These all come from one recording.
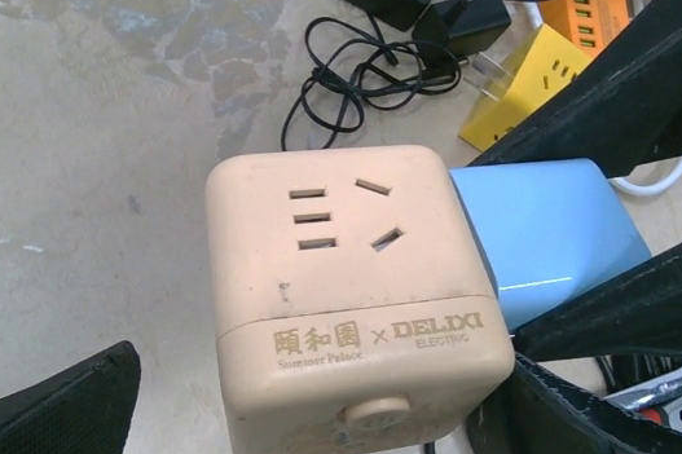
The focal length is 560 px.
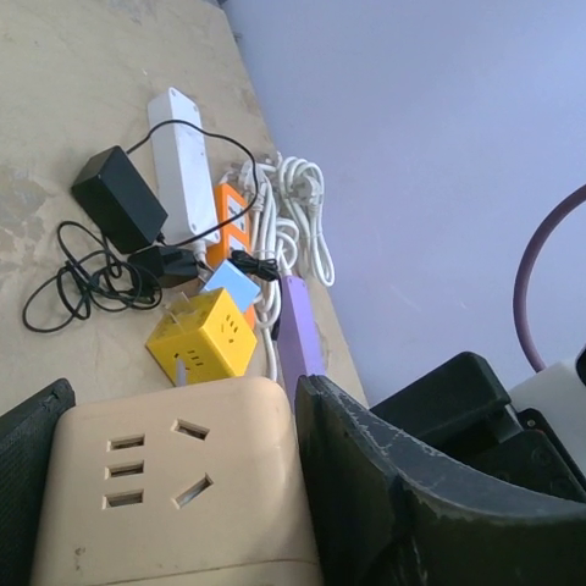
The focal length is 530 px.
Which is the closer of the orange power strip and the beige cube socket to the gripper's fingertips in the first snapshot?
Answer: beige cube socket
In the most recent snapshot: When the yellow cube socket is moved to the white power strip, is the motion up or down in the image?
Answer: up
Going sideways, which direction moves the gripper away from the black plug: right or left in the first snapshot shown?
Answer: left
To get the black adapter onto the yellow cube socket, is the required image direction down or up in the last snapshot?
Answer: down
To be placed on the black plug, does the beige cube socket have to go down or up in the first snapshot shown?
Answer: up
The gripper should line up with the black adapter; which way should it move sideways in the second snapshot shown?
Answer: left
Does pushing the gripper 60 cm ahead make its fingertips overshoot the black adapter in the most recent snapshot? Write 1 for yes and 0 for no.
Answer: 1
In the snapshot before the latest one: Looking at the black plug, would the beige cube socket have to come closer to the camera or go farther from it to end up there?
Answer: farther
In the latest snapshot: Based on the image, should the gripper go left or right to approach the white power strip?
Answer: left
